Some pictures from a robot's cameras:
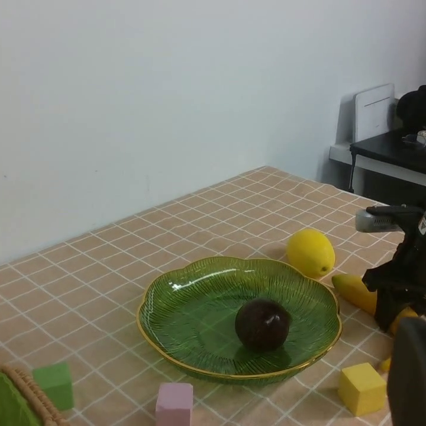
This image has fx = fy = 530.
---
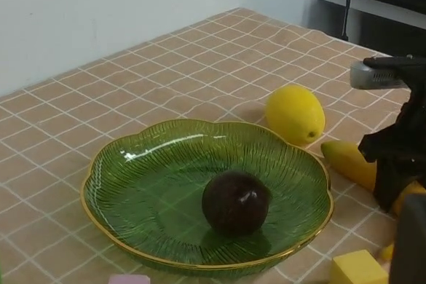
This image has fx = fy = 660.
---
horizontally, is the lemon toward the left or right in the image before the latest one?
right
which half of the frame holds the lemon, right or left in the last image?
right
